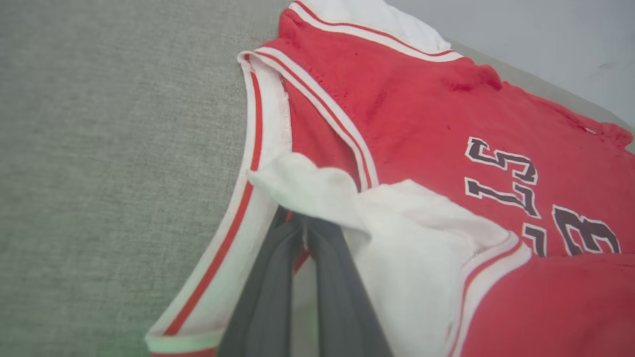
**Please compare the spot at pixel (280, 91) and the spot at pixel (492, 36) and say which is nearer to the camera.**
the spot at pixel (280, 91)

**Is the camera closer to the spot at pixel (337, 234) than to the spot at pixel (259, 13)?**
yes

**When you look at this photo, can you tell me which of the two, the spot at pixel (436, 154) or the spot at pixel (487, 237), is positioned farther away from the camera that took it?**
the spot at pixel (436, 154)

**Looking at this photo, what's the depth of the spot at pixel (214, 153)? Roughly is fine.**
12 cm

